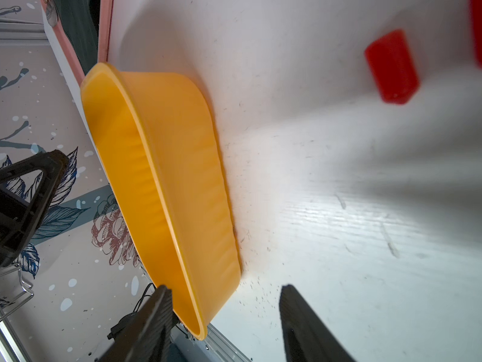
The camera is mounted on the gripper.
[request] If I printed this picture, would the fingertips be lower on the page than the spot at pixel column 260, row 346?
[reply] No.
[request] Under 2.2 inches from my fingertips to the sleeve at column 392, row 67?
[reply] No.
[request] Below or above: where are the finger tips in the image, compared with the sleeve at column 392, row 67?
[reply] Below.
